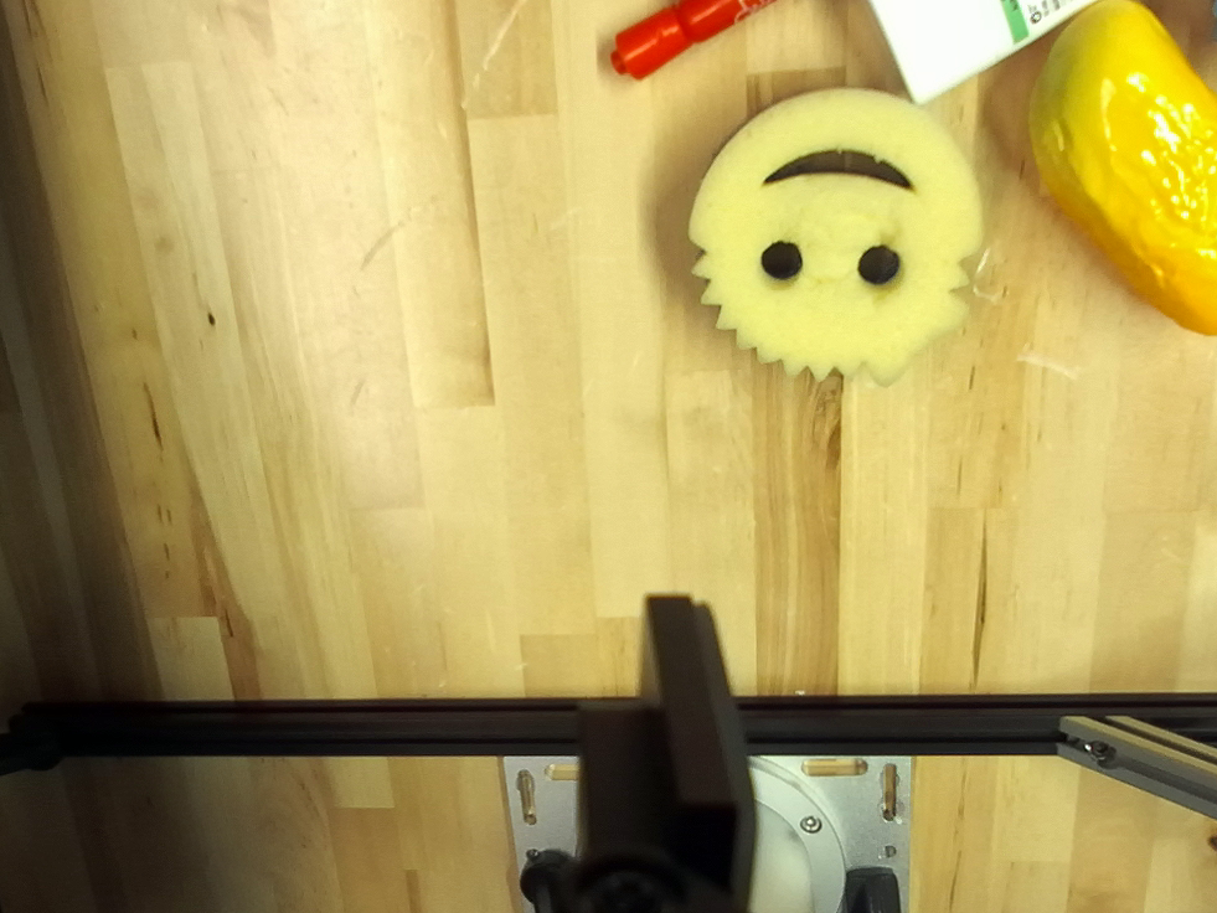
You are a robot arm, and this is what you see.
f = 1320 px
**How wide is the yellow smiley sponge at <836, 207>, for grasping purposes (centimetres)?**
Edge to edge, the yellow smiley sponge at <836, 207> spans 9.6 centimetres.

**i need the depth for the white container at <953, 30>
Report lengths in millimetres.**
Measured from the camera, the white container at <953, 30> is 441 millimetres away.

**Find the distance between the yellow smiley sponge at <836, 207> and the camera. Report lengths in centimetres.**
The yellow smiley sponge at <836, 207> is at a depth of 46.6 centimetres.

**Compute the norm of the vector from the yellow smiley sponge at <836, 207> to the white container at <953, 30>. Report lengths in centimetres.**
Going straight from the yellow smiley sponge at <836, 207> to the white container at <953, 30> covers 6.6 centimetres.

